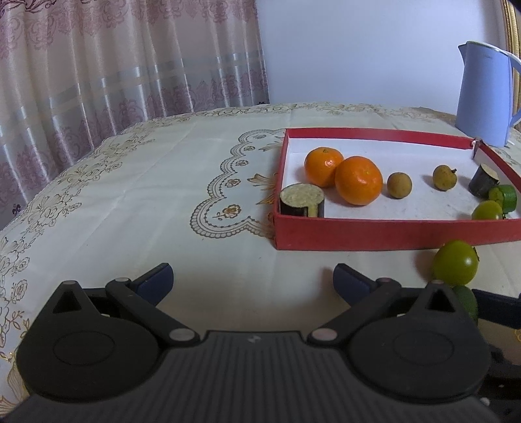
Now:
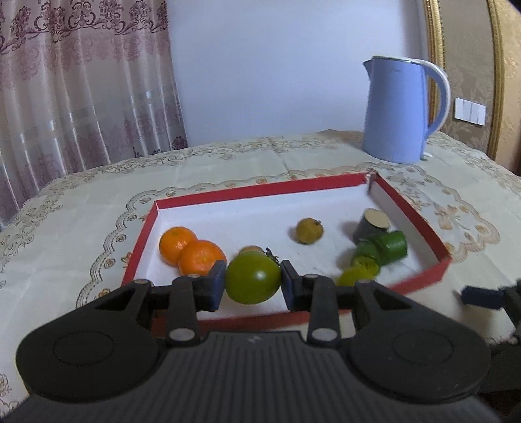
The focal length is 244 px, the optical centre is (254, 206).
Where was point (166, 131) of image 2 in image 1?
[250, 94]
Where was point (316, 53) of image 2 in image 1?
[403, 36]
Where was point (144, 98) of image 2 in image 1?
[231, 59]
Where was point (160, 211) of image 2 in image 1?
[290, 140]
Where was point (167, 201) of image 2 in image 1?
[298, 131]
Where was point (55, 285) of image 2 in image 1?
[156, 203]
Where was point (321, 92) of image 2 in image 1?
[407, 74]
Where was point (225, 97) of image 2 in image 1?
[312, 67]
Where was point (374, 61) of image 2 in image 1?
[468, 46]
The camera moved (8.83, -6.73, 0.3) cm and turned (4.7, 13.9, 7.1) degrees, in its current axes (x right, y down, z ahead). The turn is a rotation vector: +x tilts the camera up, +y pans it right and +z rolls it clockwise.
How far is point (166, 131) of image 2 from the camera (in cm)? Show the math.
Match in image 1: (250, 94)
Lens distortion: too large to triangulate
Depth by eye ~ 118.3 cm
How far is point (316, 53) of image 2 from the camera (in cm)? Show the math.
Match in image 1: (403, 36)
Lens distortion: too large to triangulate
Depth by eye ~ 88.5 cm
